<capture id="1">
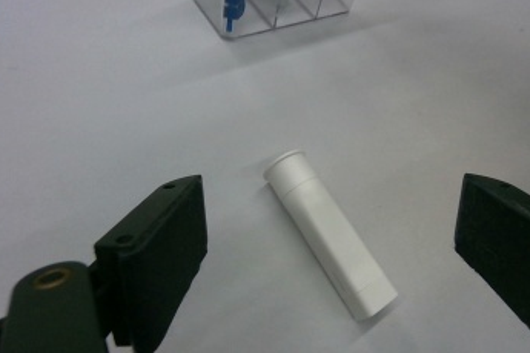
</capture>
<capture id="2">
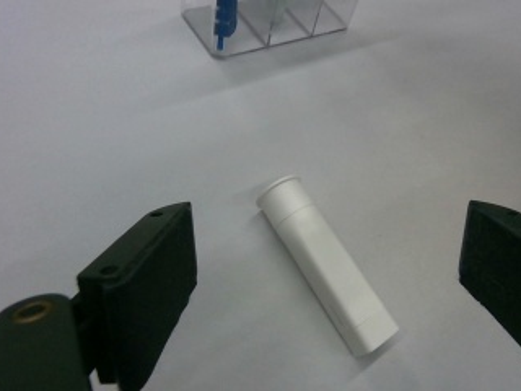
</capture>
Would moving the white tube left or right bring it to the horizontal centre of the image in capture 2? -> Left.
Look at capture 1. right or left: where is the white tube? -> Right.
